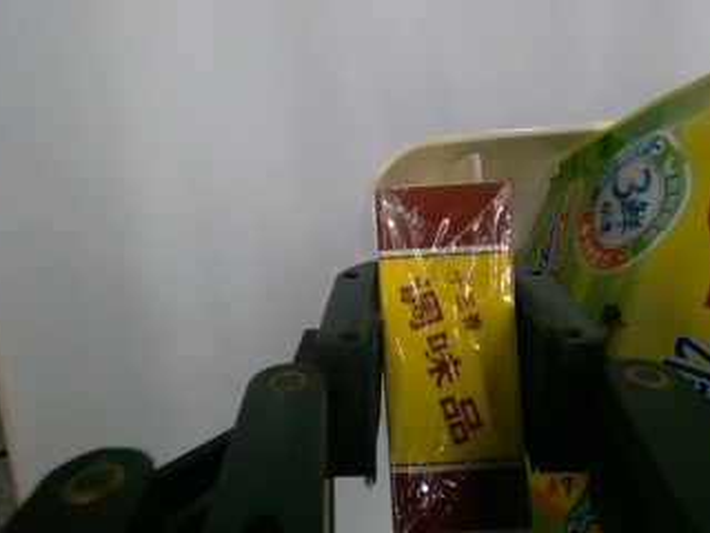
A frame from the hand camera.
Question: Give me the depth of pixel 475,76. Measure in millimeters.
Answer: 214 mm

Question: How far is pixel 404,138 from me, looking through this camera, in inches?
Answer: 8.4 in

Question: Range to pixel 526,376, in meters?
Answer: 0.081 m

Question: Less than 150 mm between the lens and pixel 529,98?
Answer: No

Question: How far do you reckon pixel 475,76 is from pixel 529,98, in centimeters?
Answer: 2.7 cm

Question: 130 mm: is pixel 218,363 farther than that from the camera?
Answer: Yes

